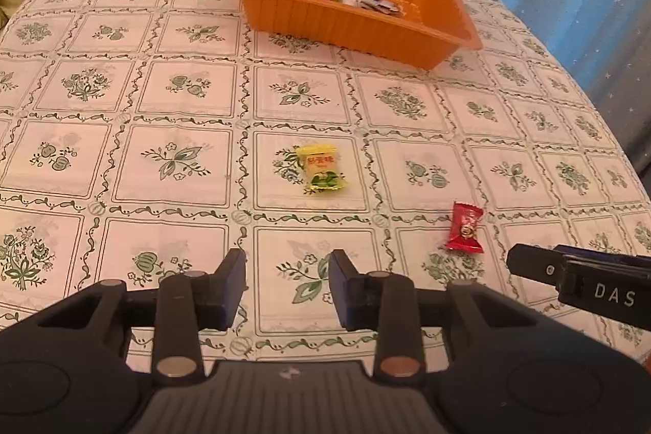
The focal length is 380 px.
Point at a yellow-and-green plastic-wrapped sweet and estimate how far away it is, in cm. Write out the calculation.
Location: (319, 158)
Opposite edges: (304, 172), (337, 163)
Apparent size = √((337 − 304)² + (172 − 163)²) = 34 px
True size ≈ 2.6 cm
Distance = focal length × true size ÷ apparent size = 380 × 2.6 ÷ 34 = 29.1 cm
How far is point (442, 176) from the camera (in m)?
0.31
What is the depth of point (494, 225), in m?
0.28
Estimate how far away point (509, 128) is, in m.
0.37
